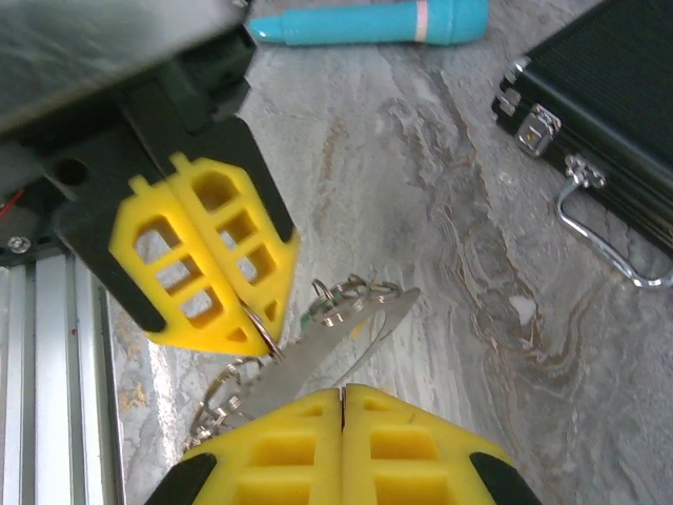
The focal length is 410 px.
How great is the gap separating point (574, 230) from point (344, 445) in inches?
12.80

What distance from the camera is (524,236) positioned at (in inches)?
12.90

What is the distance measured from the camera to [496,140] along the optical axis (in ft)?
1.217

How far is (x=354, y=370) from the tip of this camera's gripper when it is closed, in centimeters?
18.9

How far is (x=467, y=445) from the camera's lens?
0.065m

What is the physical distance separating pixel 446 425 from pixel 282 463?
0.030 m

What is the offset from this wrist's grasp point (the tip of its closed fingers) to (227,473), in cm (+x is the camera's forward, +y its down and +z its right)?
(-3.4, -0.3, -1.7)

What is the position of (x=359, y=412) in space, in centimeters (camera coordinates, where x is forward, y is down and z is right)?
(7.8, 3.0, 0.4)

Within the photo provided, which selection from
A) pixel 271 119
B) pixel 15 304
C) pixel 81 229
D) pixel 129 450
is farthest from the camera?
pixel 271 119

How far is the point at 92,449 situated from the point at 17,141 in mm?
247

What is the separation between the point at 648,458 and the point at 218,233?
303 mm

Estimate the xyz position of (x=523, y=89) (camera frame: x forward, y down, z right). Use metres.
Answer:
(0.327, -0.131, 0.149)

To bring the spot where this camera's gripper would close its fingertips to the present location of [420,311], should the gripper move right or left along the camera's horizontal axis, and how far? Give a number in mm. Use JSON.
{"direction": "right", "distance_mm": 59}

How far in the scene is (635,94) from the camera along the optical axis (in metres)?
0.309

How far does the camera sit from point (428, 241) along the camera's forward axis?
1.068 feet

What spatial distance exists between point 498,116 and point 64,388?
15.91 inches

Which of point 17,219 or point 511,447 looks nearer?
point 511,447

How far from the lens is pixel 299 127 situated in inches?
14.85

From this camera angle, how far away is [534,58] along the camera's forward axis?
0.328 meters

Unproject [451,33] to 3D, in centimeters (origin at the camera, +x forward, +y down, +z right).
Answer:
(40.1, -21.6, 11.2)

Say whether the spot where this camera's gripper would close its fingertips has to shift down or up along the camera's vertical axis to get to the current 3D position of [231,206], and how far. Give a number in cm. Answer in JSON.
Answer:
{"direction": "up", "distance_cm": 4.8}

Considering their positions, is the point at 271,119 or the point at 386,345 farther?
the point at 271,119

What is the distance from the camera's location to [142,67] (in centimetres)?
9.4

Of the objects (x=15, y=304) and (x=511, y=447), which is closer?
(x=511, y=447)

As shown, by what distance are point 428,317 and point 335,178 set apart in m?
0.140

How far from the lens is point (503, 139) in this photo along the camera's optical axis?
1.219ft

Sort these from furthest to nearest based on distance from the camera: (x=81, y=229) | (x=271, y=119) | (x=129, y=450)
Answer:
(x=271, y=119) > (x=129, y=450) > (x=81, y=229)
